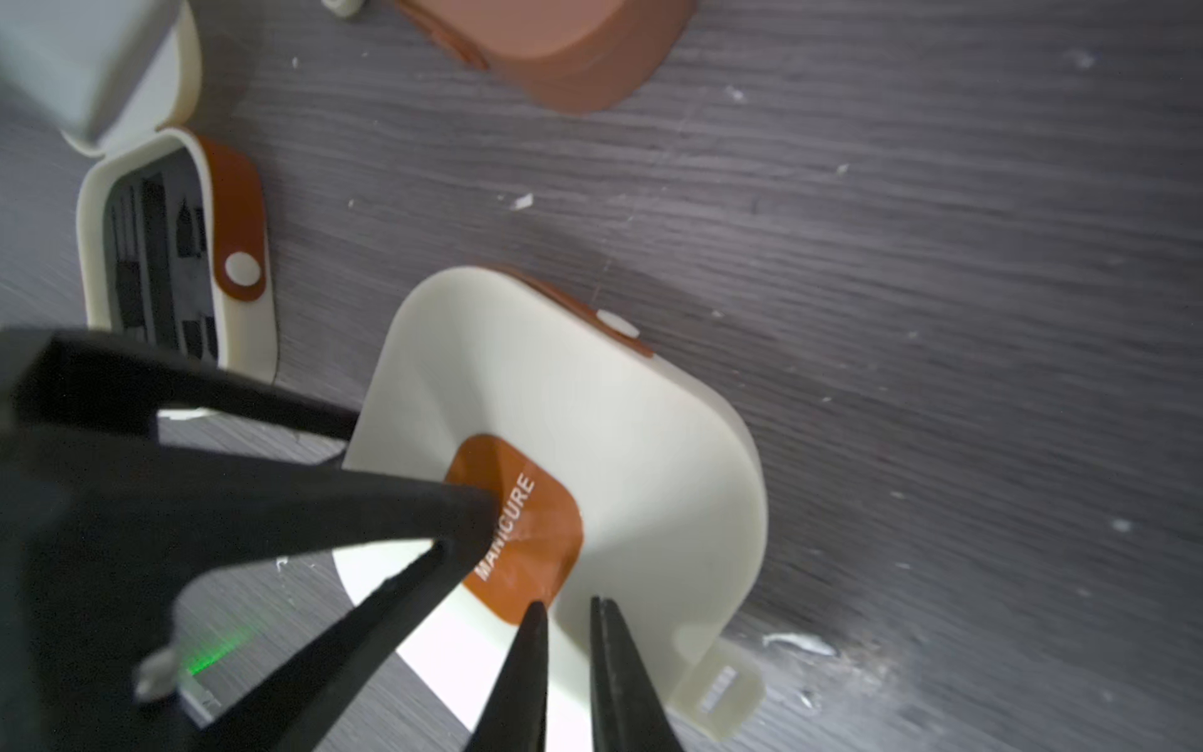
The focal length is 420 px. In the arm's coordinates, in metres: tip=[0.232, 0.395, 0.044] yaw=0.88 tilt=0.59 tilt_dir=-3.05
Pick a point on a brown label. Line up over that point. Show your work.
Brown label: at (520, 521)
Where the gripper would land: (632, 561)
Error right in the picture ≈ -0.017 m
Error up in the picture ≈ 0.019 m
Picture right, in the arm's axes = (cos(yaw), sin(yaw)) = (cos(0.88), sin(0.88)) = (0.637, 0.771)
Picture up, in the arm's axes = (-sin(yaw), cos(yaw)) = (-0.771, 0.637)
Move = error right × picture right + error up × picture up = -0.017 × (0.637, 0.771) + 0.019 × (-0.771, 0.637) = (-0.025, -0.001) m
New position = tip + move = (0.232, 0.395) + (-0.025, -0.001) = (0.207, 0.394) m
Length of the move = √((-0.025)² + (-0.001)²) = 0.025 m
Lined up to begin with (within 0.02 m)? 0.025 ≥ 0.02, so no
